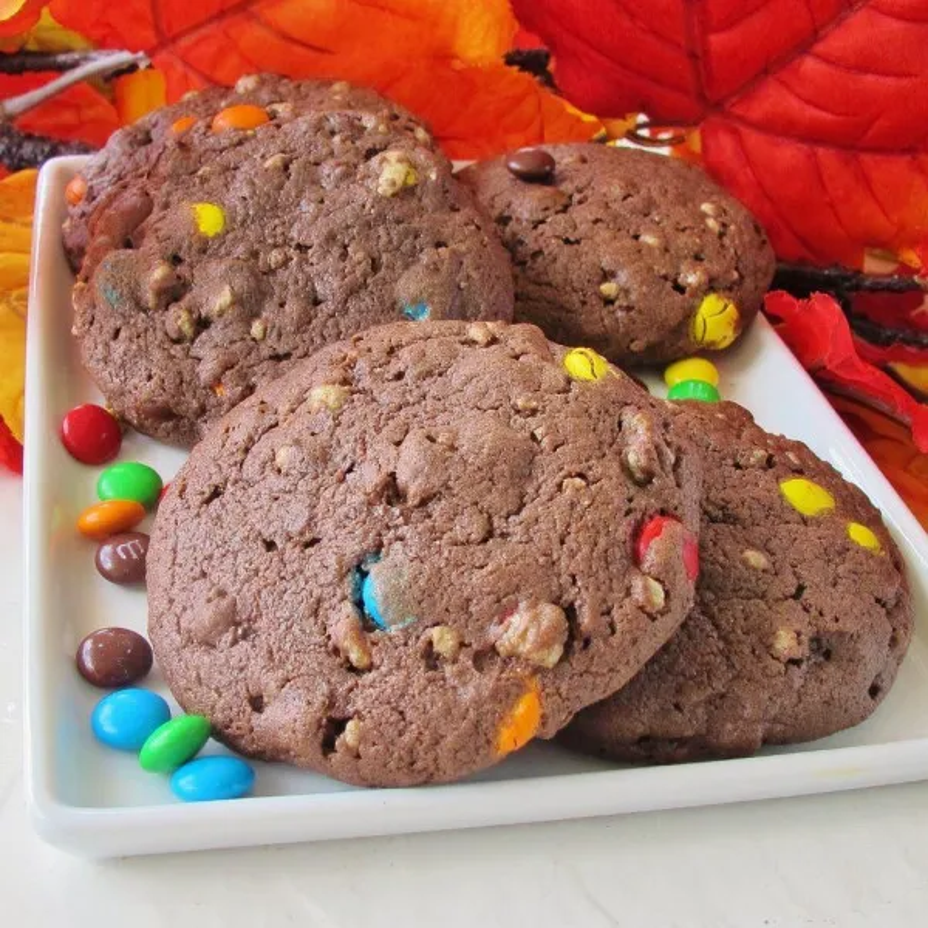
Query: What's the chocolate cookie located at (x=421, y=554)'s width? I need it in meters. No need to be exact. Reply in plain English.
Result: Approximately 0.09 metres.
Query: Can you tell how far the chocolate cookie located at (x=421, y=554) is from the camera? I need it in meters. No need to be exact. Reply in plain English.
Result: 0.30 metres, roughly.
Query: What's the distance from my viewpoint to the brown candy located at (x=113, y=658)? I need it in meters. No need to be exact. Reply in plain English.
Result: The depth is 0.32 metres.
